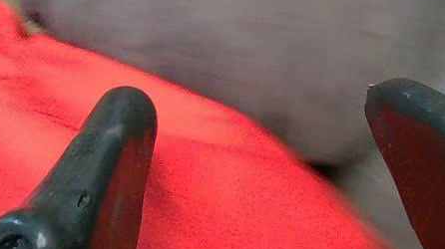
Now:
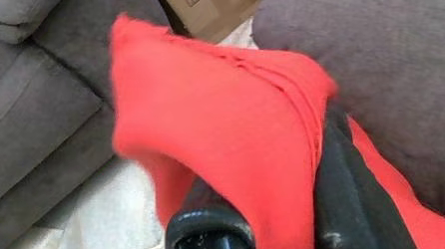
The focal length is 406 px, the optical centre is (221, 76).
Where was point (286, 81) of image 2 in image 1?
moved
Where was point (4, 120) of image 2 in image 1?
out of view
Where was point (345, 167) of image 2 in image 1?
on the gripper
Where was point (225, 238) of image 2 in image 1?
on the gripper
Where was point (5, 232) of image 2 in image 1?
out of view
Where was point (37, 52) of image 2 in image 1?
out of view
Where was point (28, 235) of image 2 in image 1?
out of view
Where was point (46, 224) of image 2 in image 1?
out of view
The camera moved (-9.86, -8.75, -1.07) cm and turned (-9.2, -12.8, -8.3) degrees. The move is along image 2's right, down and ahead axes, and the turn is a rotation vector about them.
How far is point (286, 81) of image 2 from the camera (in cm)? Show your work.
Match in image 1: it moved, so can't triangulate
Depth ≈ 7.3 cm
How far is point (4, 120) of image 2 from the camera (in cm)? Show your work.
Match in image 1: out of view, so can't triangulate
Depth ≈ 71.7 cm
